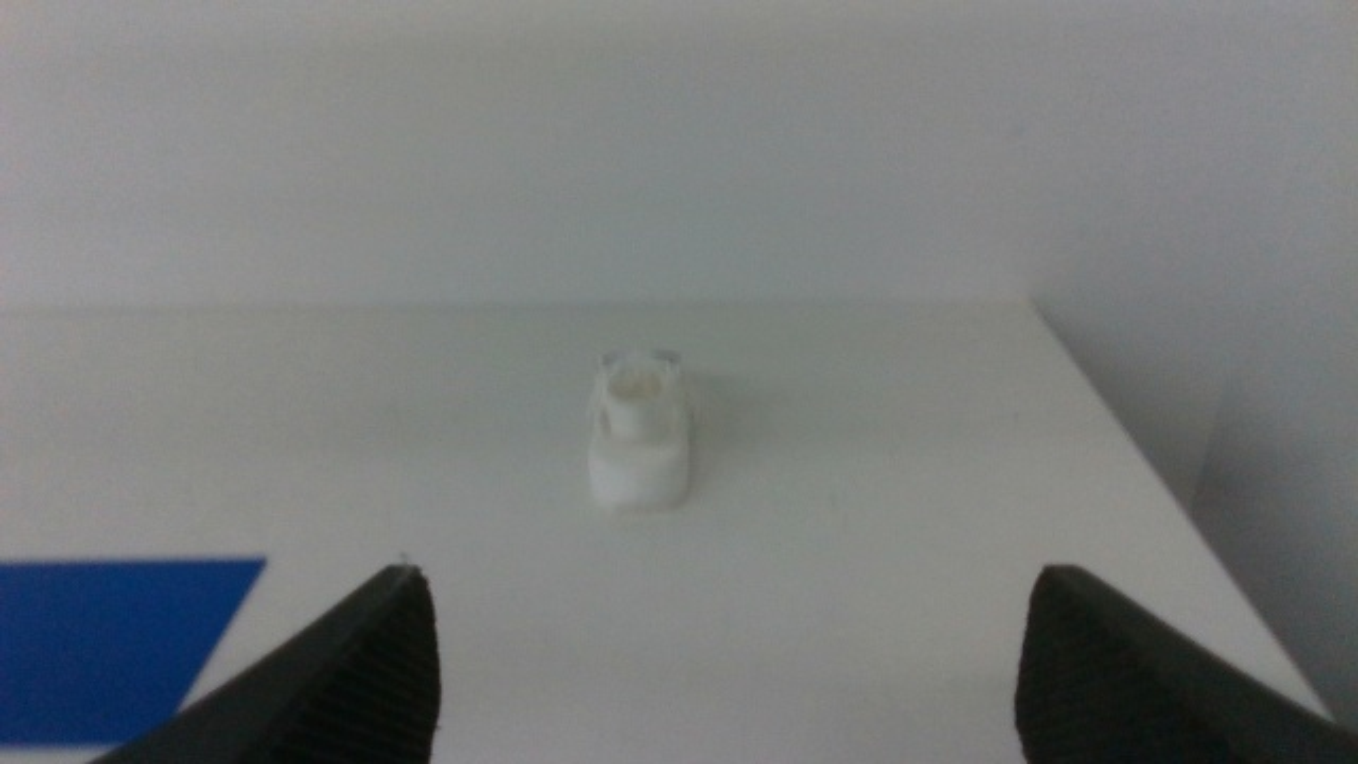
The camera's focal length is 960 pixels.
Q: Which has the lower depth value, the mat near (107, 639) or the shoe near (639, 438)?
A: mat
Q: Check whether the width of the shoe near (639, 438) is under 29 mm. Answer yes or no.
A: no
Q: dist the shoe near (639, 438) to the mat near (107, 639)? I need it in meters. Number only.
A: 0.225
